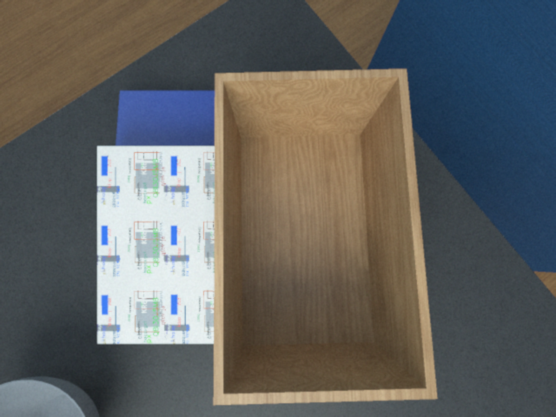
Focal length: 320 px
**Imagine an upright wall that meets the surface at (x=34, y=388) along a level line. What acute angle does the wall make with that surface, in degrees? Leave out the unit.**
36

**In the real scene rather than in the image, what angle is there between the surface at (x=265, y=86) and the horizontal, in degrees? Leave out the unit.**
90

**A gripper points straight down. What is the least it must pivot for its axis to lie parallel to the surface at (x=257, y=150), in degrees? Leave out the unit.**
90

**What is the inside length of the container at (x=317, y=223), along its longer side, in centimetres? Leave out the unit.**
21.5

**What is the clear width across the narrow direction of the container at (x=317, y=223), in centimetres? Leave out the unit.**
13.0

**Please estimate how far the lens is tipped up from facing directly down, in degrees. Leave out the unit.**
9

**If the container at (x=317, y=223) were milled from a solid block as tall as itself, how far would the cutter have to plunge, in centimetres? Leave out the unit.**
11.3

